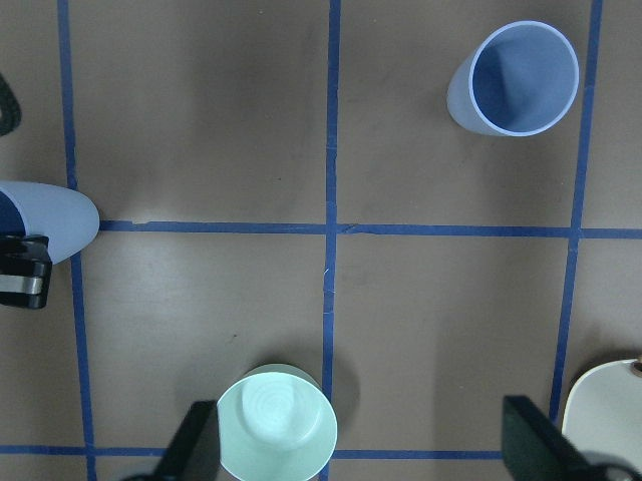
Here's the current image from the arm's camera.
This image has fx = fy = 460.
does the camera sit more than 300 millimeters from pixel column 471, row 314
[A] No [B] Yes
B
Tell me the distance from the viewpoint to pixel column 573, row 459.
[A] 111 millimeters [B] 180 millimeters
A
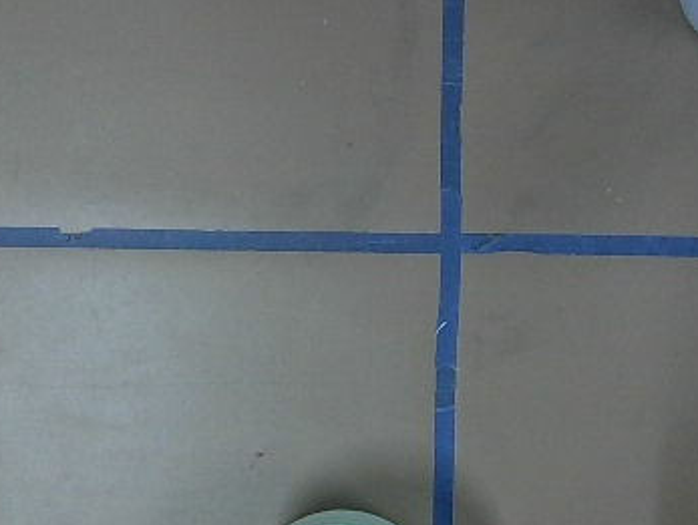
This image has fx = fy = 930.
does the camera sit more than 580 millimeters from pixel column 377, row 184
[A] Yes [B] No
B
Tell me the distance from the viewpoint to pixel column 308, row 455.
[A] 474 millimeters [B] 1016 millimeters
A
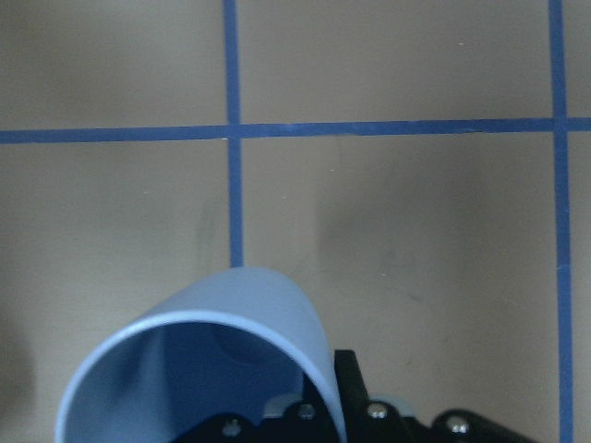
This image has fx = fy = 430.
does the camera sit more than 200 millimeters from pixel column 479, row 238
[A] Yes [B] No
A
Tell me the distance from the viewpoint to pixel column 253, row 420.
[A] 94 millimeters [B] 197 millimeters [C] 65 millimeters [D] 136 millimeters
B
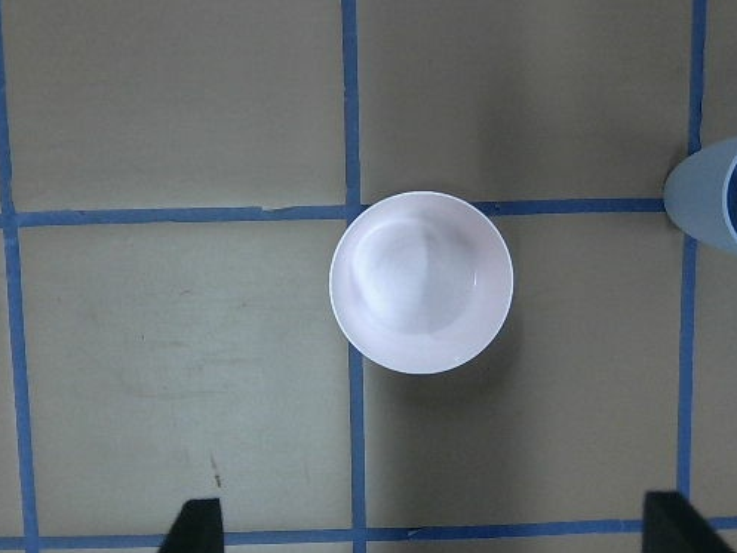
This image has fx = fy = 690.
does the camera sit more than 800 millimeters from pixel column 623, row 177
[A] Yes [B] No
B
Tell me the distance from the viewpoint to pixel column 236, row 494.
[A] 1088 millimeters [B] 507 millimeters
B
